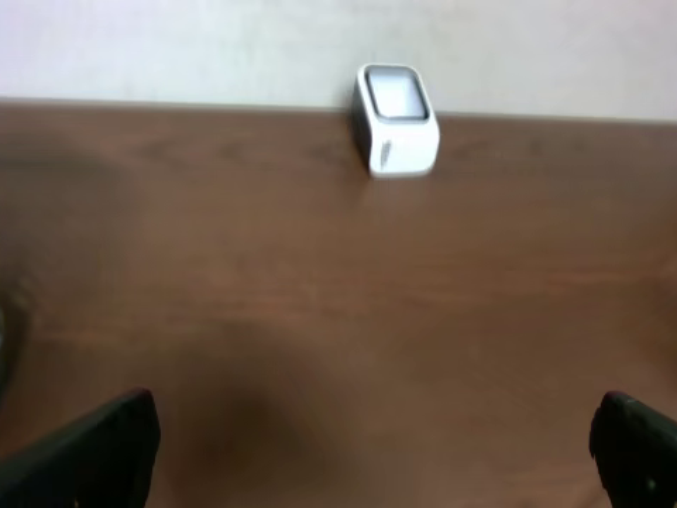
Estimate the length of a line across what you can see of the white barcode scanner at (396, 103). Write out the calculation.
Physical size ≈ 13.8 cm
Opposite edges: (396, 65), (396, 175)
Size in pixels = 175 − 65 = 110 px
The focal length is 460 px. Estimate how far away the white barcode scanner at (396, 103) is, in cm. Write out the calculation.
Distance from the camera = focal length × physical size ÷ size in pixels = 460 × 13.8 ÷ 110 = 57.7 cm
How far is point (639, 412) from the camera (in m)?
0.081
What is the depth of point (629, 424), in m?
0.082
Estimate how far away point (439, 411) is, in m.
0.367
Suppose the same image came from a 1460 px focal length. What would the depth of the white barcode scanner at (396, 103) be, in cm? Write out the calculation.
Distance from the camera = focal length × physical size ÷ size in pixels = 1460 × 13.8 ÷ 110 = 183.2 cm
